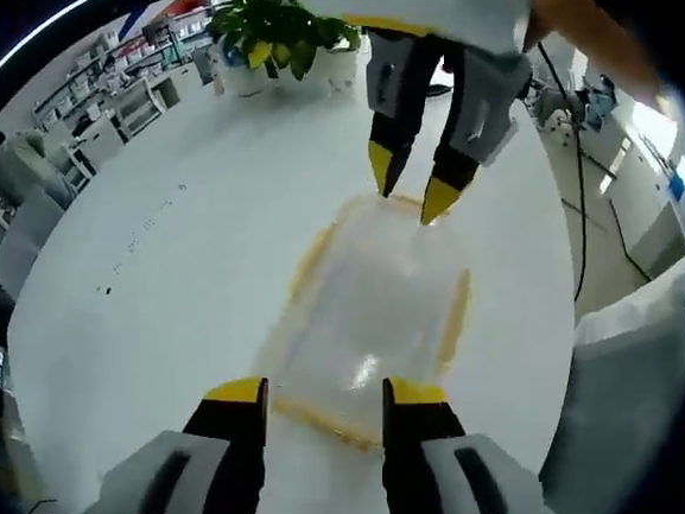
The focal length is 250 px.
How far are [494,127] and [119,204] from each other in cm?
62.0

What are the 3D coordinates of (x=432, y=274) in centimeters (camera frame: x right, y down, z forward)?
(9.2, 1.8, 24.3)

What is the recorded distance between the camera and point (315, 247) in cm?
27.0

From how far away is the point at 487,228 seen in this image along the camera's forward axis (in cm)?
27.1

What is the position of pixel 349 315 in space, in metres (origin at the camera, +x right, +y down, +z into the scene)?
(0.007, 0.053, 0.227)

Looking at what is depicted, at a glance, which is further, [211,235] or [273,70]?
[273,70]

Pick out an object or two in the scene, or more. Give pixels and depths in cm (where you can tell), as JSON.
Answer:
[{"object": "potted plant", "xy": [271, 29]}, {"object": "clear plastic food container", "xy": [372, 313]}, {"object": "black cable", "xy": [582, 195]}, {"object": "white table", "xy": [164, 278], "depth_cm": 26.1}]

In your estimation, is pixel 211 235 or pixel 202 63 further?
pixel 202 63

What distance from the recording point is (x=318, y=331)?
22.0 cm

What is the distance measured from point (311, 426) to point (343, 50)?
628mm

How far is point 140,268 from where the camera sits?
10.72 inches

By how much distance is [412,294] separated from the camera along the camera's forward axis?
0.234 m

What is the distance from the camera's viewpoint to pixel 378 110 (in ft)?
0.452

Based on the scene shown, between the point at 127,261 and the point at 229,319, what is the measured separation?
231 mm

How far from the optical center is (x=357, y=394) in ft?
0.615

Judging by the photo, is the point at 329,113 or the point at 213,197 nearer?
the point at 213,197

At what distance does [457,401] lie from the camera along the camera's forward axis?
17.6 cm

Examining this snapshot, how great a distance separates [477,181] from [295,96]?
46.4 cm
